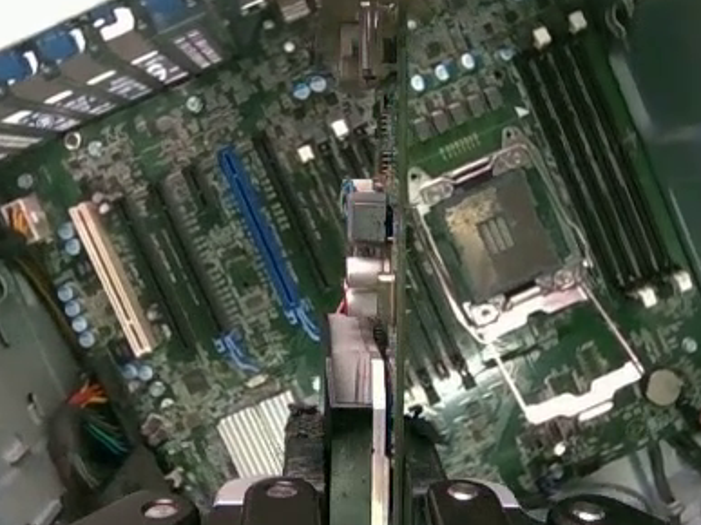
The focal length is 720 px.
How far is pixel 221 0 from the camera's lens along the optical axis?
0.319 m

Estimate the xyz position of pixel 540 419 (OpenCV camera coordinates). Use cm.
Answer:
(9.1, 7.5, 35.0)

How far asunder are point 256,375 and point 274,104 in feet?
0.483

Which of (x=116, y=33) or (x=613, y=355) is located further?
(x=613, y=355)

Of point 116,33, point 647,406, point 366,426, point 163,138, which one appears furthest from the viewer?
point 647,406

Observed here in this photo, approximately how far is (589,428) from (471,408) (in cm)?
6.7

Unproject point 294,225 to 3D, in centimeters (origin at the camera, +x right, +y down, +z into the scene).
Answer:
(-3.0, -2.0, 37.4)

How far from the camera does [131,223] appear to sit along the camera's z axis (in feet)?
1.231

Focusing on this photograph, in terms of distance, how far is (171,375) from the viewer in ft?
1.278

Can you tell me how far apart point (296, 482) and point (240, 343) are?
0.920 feet

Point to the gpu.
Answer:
[372,319]

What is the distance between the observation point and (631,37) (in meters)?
0.349

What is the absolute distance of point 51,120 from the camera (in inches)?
13.08

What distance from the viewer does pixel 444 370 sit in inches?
15.48

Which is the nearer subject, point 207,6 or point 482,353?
point 207,6

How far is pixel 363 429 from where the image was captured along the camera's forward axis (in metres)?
0.136

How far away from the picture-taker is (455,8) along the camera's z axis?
37.3 cm

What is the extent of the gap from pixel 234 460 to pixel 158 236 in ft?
0.420

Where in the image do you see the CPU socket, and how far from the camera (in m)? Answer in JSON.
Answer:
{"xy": [499, 229], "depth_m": 0.386}
